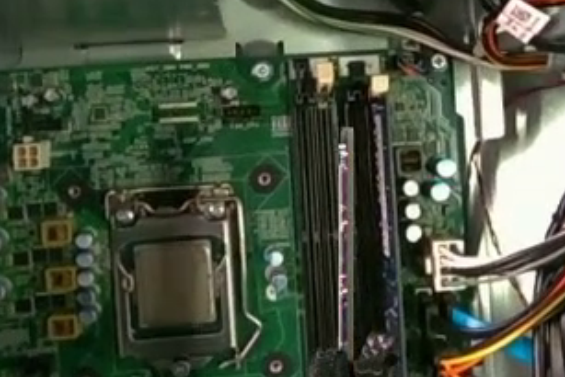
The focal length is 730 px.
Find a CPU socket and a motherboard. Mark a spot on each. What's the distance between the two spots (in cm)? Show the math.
CPU socket: pixel (181, 260), depth ≈ 28.4 cm
Motherboard: pixel (102, 243), depth ≈ 28.8 cm
Gap in the image plane ≈ 3.2 cm
Depth gap = 28.8 − 28.4 = 0.4 cm
Straight-line distance = √(gap in the image plane² + depth gap²) = √(3.2² + 0.4²) = 3.2 cm
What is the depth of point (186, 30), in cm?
27.1
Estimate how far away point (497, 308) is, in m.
0.309
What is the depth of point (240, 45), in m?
0.305
